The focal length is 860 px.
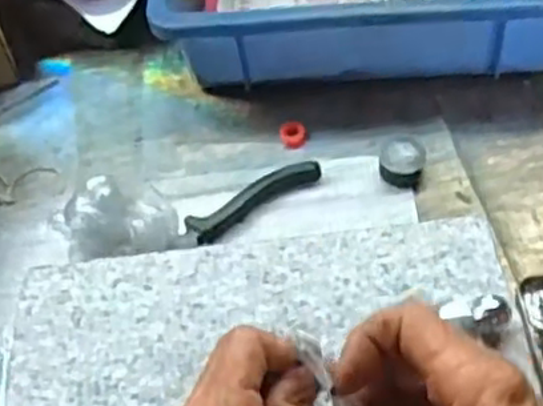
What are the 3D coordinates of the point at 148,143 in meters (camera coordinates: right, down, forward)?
(-0.087, -0.042, 0.611)

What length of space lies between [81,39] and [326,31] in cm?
20.7

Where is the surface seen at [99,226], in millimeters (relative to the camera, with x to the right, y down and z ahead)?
(-98, 14, 491)

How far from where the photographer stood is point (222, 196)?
1.852ft

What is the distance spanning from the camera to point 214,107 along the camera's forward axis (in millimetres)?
629

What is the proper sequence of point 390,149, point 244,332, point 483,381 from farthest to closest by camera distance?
point 390,149 → point 244,332 → point 483,381

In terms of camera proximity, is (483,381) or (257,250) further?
(257,250)

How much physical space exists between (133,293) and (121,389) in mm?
53

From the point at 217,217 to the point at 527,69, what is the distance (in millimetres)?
247

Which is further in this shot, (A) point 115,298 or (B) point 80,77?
(B) point 80,77

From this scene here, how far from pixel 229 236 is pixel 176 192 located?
51 mm

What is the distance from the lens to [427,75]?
2.005ft

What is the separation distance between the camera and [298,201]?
56.0 cm

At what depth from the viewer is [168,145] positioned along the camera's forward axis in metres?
0.609

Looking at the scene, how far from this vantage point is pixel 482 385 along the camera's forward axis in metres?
0.285

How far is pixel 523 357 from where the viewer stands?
0.392m

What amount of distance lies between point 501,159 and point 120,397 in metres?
0.302

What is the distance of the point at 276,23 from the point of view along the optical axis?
57.6cm

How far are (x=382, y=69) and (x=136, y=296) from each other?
0.259 meters

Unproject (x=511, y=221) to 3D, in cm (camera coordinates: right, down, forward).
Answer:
(15.2, 1.2, 53.5)

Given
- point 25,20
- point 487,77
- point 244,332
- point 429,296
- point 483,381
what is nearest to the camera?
point 483,381

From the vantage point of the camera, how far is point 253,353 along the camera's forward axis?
12.71 inches

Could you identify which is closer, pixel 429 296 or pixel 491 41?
pixel 429 296
